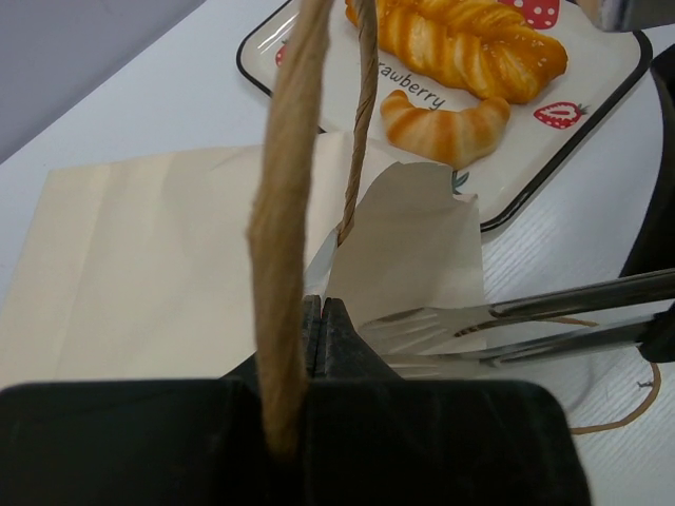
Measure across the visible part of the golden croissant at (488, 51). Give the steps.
Real size ≈ 16.6 cm
Edge pixels: (386, 51), (564, 51)
Apparent size = 564 - 386 = 178 px
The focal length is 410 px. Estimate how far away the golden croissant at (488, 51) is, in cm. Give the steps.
Distance from the camera = focal length × real size / apparent size = 410 × 16.6 / 178 = 38.2 cm
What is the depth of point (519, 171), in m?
0.361
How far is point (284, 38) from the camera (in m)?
0.475
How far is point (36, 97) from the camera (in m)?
0.485
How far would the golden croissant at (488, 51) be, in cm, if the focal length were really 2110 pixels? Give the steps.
Distance from the camera = focal length × real size / apparent size = 2110 × 16.6 / 178 = 196.8 cm
